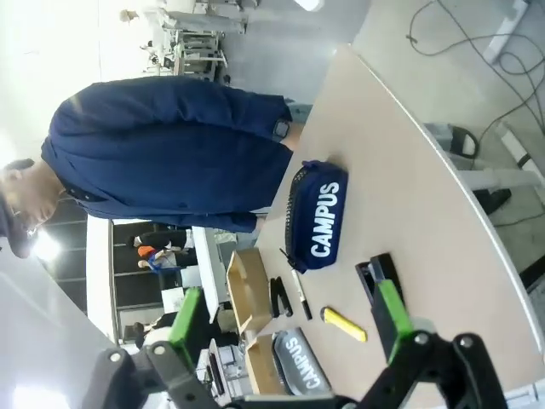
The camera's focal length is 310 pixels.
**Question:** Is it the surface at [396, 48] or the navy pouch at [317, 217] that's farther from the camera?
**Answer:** The surface at [396, 48].

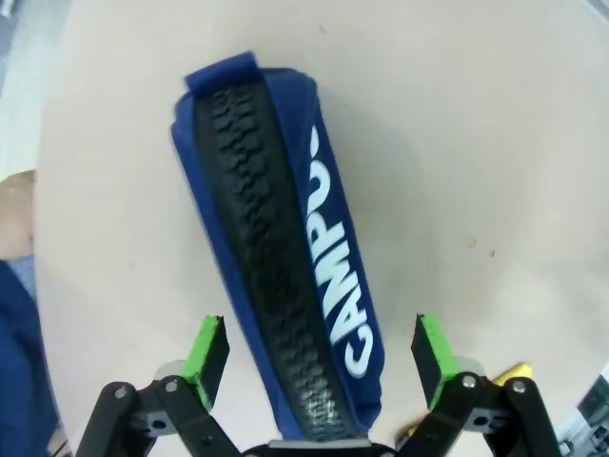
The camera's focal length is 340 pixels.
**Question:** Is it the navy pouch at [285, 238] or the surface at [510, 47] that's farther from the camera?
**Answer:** The surface at [510, 47].

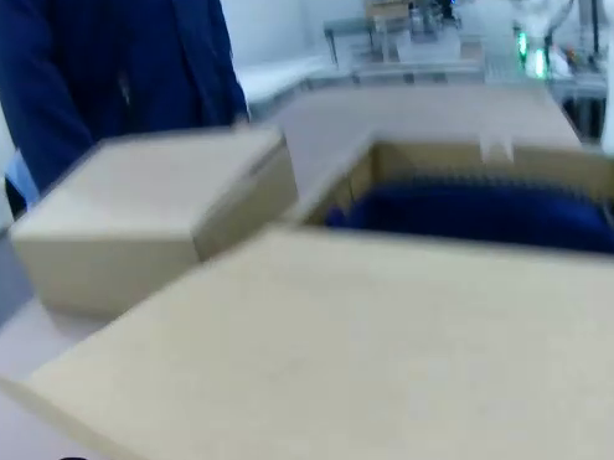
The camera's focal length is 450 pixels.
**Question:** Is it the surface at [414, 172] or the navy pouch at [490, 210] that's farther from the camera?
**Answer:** The surface at [414, 172].

